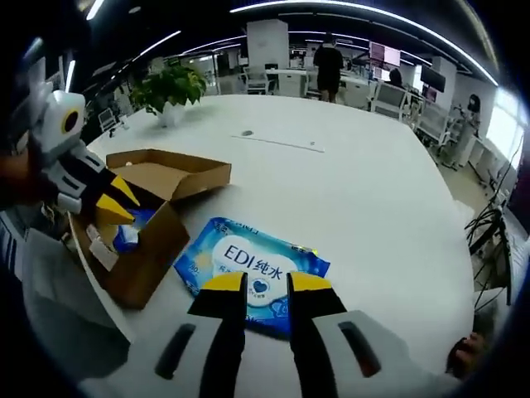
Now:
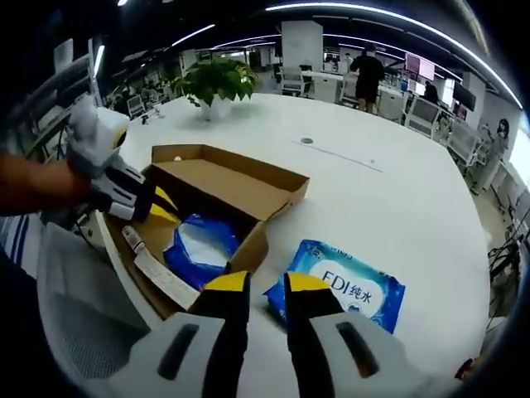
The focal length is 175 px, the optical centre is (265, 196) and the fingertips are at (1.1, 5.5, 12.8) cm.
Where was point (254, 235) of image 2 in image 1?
[161, 213]
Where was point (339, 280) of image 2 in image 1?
[243, 254]
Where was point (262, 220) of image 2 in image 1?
[166, 201]
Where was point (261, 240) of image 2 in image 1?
[172, 220]
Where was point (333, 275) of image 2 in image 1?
[237, 249]
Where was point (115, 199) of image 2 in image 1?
[61, 189]
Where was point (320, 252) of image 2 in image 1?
[228, 228]
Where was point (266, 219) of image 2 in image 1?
[170, 199]
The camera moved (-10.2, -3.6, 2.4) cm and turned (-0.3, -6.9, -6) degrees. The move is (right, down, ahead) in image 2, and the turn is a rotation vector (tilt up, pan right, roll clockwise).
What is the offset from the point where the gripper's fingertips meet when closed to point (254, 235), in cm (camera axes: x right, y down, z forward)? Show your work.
Same point in image 1: (161, 213)
Lens distortion: too large to triangulate
Depth by eye: about 19.3 cm
Right of the camera: about -1.2 cm
Down from the camera: about 4.5 cm
From the fingertips = (right, down, depth) - fingertips = (-1.2, 4.5, 19.3) - (1.1, 5.5, 12.8) = (-2.3, -1.0, 6.5) cm
Between the fingers? no
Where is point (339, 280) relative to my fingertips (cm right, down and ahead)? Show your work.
Same point in image 1: (243, 254)
Lens distortion: too large to triangulate
Depth by eye: about 18.7 cm
Right of the camera: about 9.3 cm
Down from the camera: about 10.6 cm
From the fingertips = (right, down, depth) - fingertips = (9.3, 10.6, 18.7) - (1.1, 5.5, 12.8) = (8.2, 5.1, 5.9) cm
Between the fingers? no
